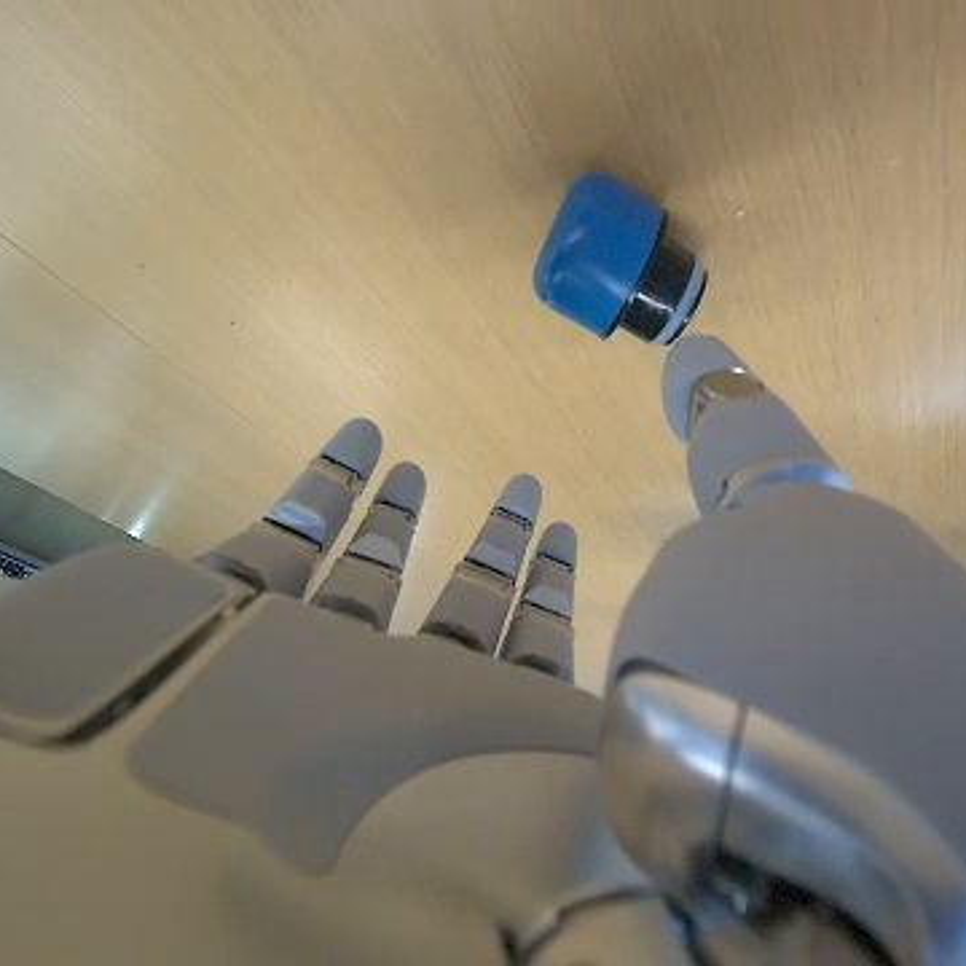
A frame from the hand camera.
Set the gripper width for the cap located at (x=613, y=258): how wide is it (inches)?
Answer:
2.1
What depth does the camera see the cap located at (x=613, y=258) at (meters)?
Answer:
0.186
